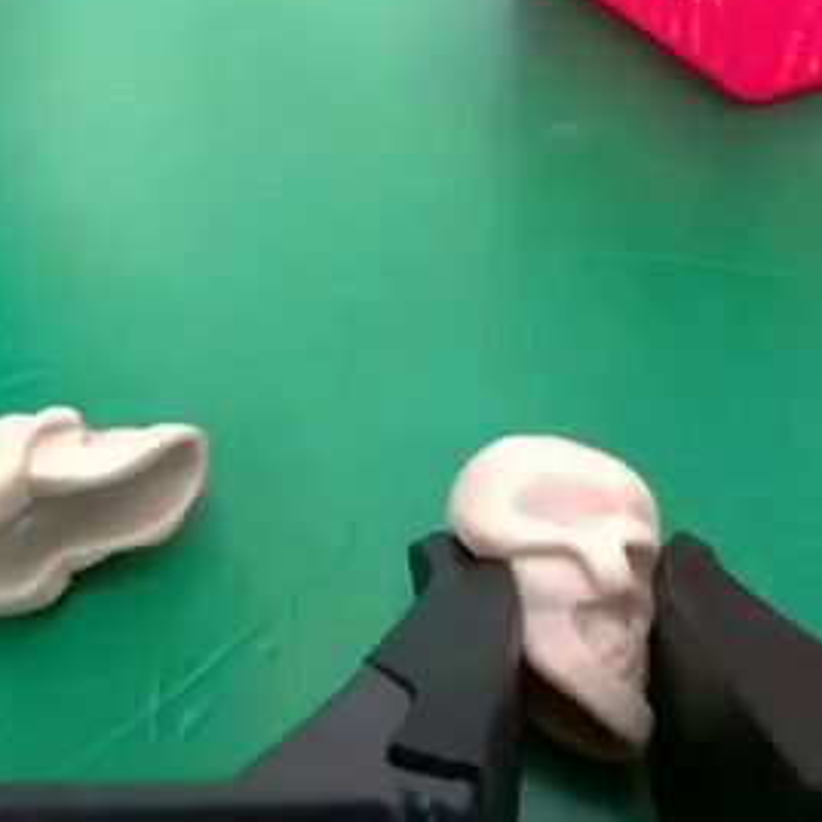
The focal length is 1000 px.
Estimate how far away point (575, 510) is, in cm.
10.5
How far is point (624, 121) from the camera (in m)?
0.203
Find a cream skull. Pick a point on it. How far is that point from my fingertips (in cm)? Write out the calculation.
Where the fingertips would meet: at (585, 584), depth: about 10.9 cm
Cream skull: at (19, 498), depth: about 10.8 cm
Ahead = object depth - fingertip depth = 10.8 - 10.9 = -0.1 cm
Right of the fingertips: about -6.2 cm
Down from the fingertips: about -0.9 cm
Distance = sqrt(ahead^2 + right^2 + down^2) = sqrt((-0.1)^2 + (-6.2)^2 + (-0.9)^2) = 6.3 cm
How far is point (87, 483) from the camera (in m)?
0.110
